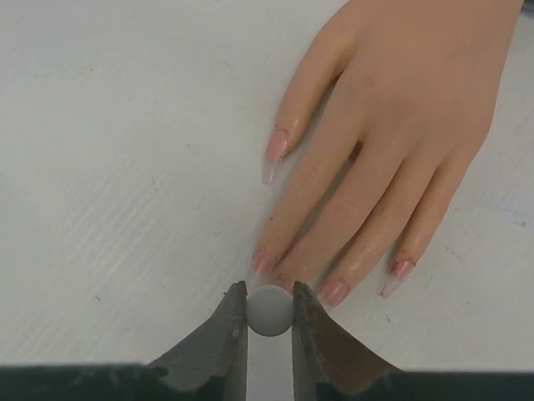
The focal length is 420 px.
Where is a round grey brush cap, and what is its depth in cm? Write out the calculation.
Pixel: (270, 303)
Opposite edges: (269, 285), (269, 336)
Span in the image = 336 - 285 = 51 px
Actual span ≈ 1.5 cm
Depth = focal length * actual span / span in the image = 420 * 1.5 / 51 = 12.4 cm
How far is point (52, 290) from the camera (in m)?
0.184
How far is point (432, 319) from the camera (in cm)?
18.6
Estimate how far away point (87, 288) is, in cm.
18.4
